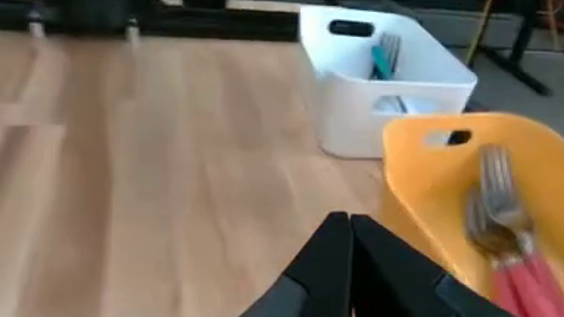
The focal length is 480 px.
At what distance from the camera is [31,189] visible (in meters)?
0.35

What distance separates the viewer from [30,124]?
1.374 feet

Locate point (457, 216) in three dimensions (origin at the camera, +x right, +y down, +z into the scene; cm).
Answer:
(14.0, 4.6, 37.5)

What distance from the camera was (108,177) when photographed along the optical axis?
1.225ft

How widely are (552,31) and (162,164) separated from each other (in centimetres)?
406.8

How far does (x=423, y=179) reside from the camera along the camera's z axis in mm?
374

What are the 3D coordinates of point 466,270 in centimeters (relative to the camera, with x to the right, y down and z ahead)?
(13.0, 7.8, 32.9)

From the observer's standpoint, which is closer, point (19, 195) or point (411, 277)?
point (411, 277)

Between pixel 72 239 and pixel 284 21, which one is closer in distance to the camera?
pixel 72 239

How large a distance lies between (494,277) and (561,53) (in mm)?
4056

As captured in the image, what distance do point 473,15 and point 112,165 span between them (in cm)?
390.0

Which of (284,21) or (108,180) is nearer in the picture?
(108,180)

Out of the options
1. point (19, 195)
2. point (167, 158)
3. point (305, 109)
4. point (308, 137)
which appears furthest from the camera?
point (305, 109)

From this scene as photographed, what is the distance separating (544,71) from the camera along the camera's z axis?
325.0 centimetres

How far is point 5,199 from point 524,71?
3.38 m

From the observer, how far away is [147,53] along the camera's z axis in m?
0.57

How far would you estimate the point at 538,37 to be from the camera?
3629 millimetres

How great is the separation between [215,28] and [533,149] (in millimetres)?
432

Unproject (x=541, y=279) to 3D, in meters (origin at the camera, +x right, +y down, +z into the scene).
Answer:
(0.167, 0.078, 0.299)

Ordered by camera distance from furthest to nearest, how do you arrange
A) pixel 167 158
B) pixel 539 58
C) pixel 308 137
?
1. pixel 539 58
2. pixel 308 137
3. pixel 167 158

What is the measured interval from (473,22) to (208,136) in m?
3.74

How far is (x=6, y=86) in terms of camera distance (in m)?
0.47

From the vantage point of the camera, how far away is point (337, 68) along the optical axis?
0.57 m
